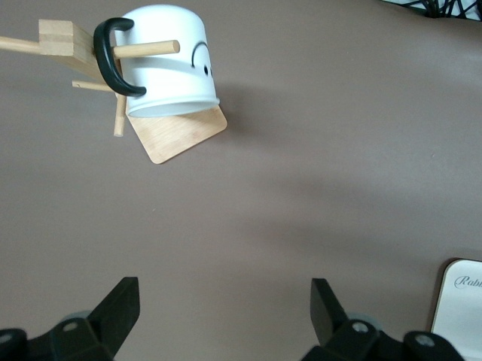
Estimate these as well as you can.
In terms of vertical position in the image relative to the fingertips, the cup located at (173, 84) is further up.
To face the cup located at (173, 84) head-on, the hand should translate 5 centimetres to the left and 14 centimetres up.
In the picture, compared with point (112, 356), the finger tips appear higher.
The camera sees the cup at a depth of 27 centimetres.
